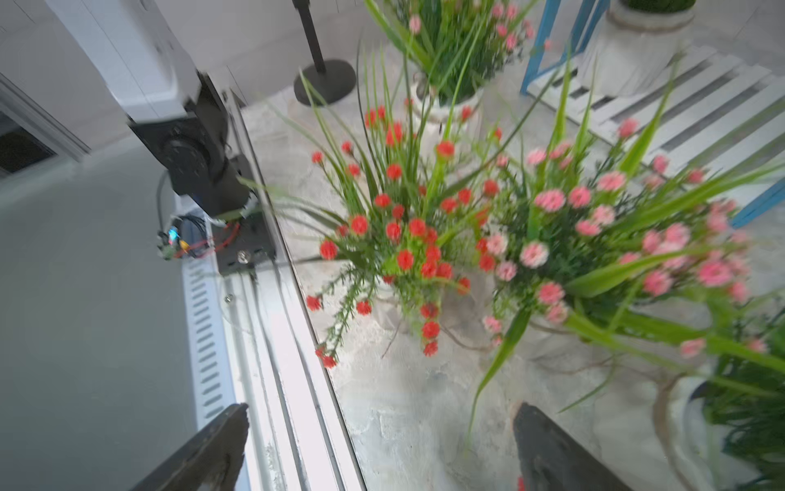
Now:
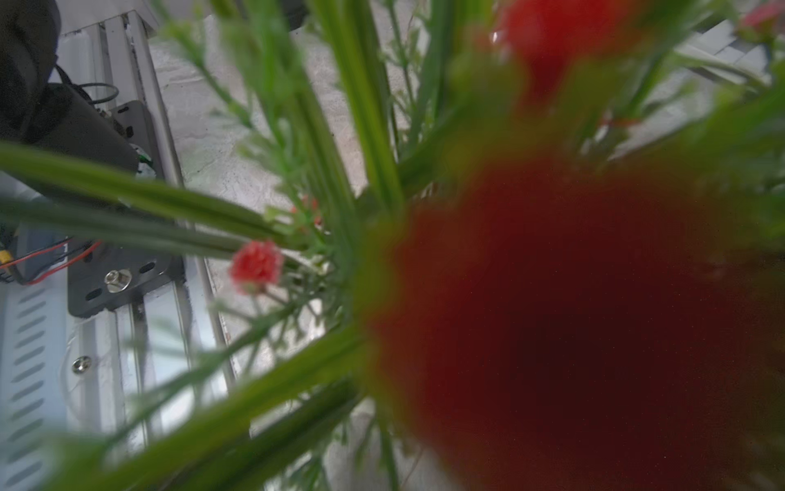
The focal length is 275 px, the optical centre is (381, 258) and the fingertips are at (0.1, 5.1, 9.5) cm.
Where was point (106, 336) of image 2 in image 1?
[237, 286]
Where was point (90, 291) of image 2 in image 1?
[229, 262]
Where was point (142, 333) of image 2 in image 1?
[255, 285]
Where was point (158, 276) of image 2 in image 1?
[263, 255]
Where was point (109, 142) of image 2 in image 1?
[238, 183]
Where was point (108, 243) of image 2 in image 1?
[235, 238]
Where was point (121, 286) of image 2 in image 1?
[244, 260]
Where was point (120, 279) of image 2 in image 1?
[245, 255]
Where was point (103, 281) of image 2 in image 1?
[236, 256]
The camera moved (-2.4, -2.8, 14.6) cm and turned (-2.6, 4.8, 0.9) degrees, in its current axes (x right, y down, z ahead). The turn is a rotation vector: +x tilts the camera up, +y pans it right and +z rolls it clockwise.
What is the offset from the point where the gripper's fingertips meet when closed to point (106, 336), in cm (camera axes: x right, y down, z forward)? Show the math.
In image 1: (237, 286)
Lens distortion: small
Without the rotation = (237, 286) rotated by (2.6, -4.8, -0.9) degrees = (207, 277)
Shift in x = 207 − 106 = 101 px
Pixels from centre = 207 − 381 = -174 px
Depth = (focal length × move right − pixels from centre × move ahead) ÷ shift = (275 × (-2.4) − (-174) × 14.6) ÷ 101 = (-660 − (-2540.4)) ÷ 101 = 1880.4 ÷ 101 = 18.6 cm
Right of the camera ≈ -18.7 cm
Down from the camera ≈ 4.9 cm
From the fingertips = (right, down, depth) − fingertips = (-18.7, 4.9, 18.6) − (0.1, 5.1, 9.5) = (-18.8, -0.2, 9.1) cm
If I closed now, would that point be between the fingertips? no
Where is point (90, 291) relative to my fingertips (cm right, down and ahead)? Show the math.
In image 1: (229, 262)
Lens distortion: small
Without the rotation = (229, 262) rotated by (2.6, -4.8, -0.9) degrees = (197, 252)
Shift in x = 197 − 90 = 107 px
Pixels from centre = 197 − 381 = -184 px
Depth = (focal length × move right − pixels from centre × move ahead) ÷ shift = (275 × (-2.4) − (-184) × 14.6) ÷ 107 = (-660 − (-2686.4)) ÷ 107 = 2026.4 ÷ 107 = 18.9 cm
Right of the camera ≈ -20.1 cm
Down from the camera ≈ 2.0 cm
From the fingertips = (right, down, depth) − fingertips = (-20.1, 2.0, 18.9) − (0.1, 5.1, 9.5) = (-20.2, -3.1, 9.4) cm
If I closed now, would that point be between the fingertips? no
